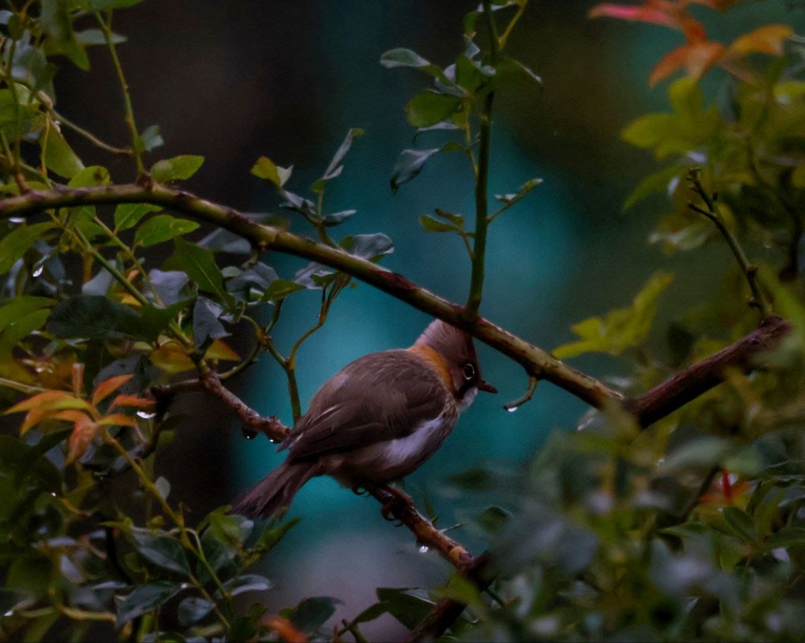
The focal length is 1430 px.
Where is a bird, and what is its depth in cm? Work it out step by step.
Position in the image: (375, 418)
Opposite edges: (233, 513), (474, 351)
Apparent span = √((474 - 233)² + (513 - 351)²) = 290 px
Actual span ≈ 12.0 cm
Distance = focal length × actual span / apparent span = 1430 × 12.0 / 290 = 59.2 cm
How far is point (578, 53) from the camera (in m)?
0.766
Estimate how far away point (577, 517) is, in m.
0.308
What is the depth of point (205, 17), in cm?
77.7
